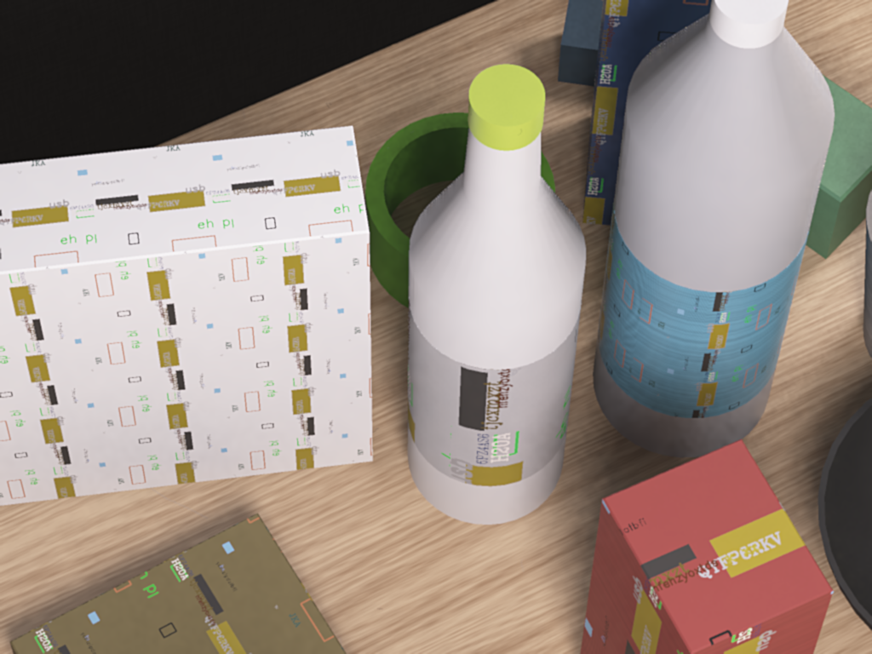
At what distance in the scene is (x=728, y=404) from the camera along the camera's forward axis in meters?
1.302

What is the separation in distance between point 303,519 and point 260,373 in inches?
4.06

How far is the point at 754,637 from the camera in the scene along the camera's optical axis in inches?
43.60

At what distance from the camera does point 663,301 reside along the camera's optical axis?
122.7 cm

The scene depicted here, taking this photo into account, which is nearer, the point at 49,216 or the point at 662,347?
the point at 49,216

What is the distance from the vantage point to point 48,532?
1.317 metres

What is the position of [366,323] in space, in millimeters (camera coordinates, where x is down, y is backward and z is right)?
(-2, -1225, -31)

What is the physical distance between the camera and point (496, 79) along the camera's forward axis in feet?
3.565

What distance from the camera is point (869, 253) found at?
129.8cm

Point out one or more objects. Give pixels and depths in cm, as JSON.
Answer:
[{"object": "bottle", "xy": [493, 317], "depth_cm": 115.9}]

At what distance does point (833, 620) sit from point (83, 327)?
38.2cm

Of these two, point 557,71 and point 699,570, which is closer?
point 699,570

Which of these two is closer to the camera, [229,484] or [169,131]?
[229,484]

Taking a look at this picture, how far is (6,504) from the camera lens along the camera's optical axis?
52.09 inches

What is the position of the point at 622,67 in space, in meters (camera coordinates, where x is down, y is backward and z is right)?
(-0.122, -1.292, 0.088)

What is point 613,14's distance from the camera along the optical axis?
4.128ft

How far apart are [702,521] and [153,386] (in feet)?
0.897

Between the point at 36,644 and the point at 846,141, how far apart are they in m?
0.468
